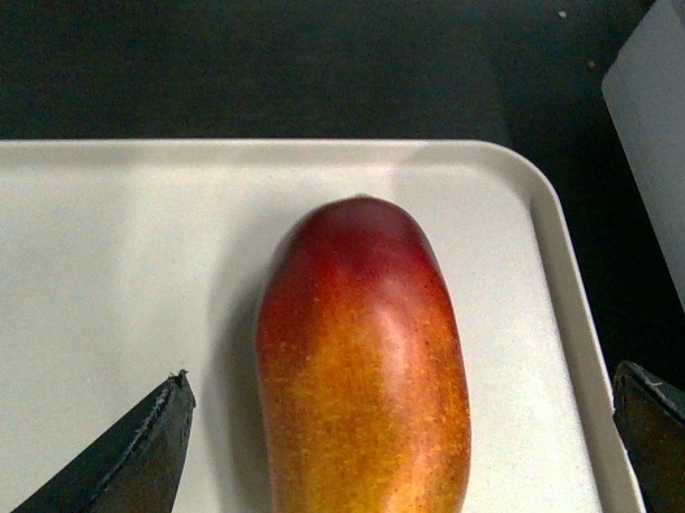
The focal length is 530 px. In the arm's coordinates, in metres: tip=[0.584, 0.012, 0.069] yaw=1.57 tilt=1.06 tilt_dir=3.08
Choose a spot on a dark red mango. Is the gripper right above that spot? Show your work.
Dark red mango: pixel (363, 383)
Where the gripper would land: (383, 419)
Offset right in the picture ≈ -0.005 m
Offset up in the picture ≈ 0.009 m
Picture right, in the arm's axes = (cos(yaw), sin(yaw)) = (cos(1.57), sin(1.57)) = (0.001, 1.000)
Picture up, in the arm's axes = (-sin(yaw), cos(yaw)) = (-1.000, 0.001)
Move = offset right * picture right + offset up * picture up = -0.005 * (0.001, 1.000) + 0.009 * (-1.000, 0.001) = (-0.009, -0.005) m
Target = tip + move = (0.584, 0.012) + (-0.009, -0.005) = (0.575, 0.007) m
Length of the move = sqrt((-0.009)^2 + (-0.005)^2) = 0.010 m
Lined up (within 0.02 m)? 0.010 < 0.02, so yes
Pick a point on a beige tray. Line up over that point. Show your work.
Beige tray: pixel (56, 276)
Where the gripper would land: (383, 419)
Offset right in the picture ≈ -0.115 m
Offset up in the picture ≈ 0.067 m
Picture right, in the arm's axes = (cos(yaw), sin(yaw)) = (cos(1.57), sin(1.57)) = (0.001, 1.000)
Picture up, in the arm's axes = (-sin(yaw), cos(yaw)) = (-1.000, 0.001)
Move = offset right * picture right + offset up * picture up = -0.115 * (0.001, 1.000) + 0.067 * (-1.000, 0.001) = (-0.067, -0.115) m
Target = tip + move = (0.584, 0.012) + (-0.067, -0.115) = (0.517, -0.103) m
Length of the move = sqrt((-0.067)^2 + (-0.115)^2) = 0.133 m
Lined up already (within 0.02 m)? 0.133 >= 0.02, so no
